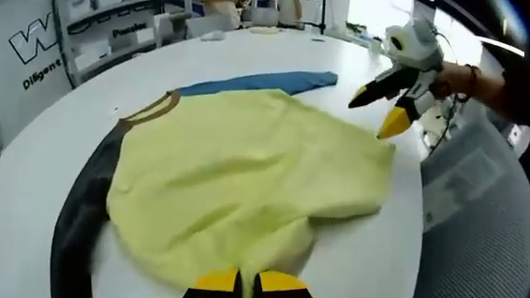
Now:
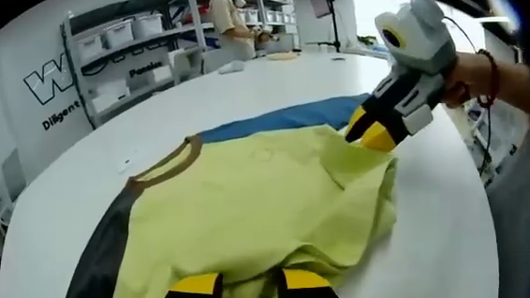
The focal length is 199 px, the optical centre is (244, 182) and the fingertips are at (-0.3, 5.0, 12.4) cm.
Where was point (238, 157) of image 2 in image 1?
[208, 107]
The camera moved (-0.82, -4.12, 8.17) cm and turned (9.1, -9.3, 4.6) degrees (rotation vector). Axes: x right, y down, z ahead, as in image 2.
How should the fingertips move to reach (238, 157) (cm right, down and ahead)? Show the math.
In image 1: (208, 107)
Lens distortion: too large to triangulate
Depth by eye ≈ 26.8 cm
Right of the camera = (x - centre x) · depth / focal length = (238 - 244) · 26.8 / 199 = -0.8 cm
Down from the camera = (y - centre y) · depth / focal length = (157 - 182) · 26.8 / 199 = -3.4 cm
Offset = (right, down, depth) - fingertips = (-0.8, -3.4, 26.8) - (-0.3, 5.0, 12.4) = (-0.5, -8.4, 14.4) cm
Between the fingers? no
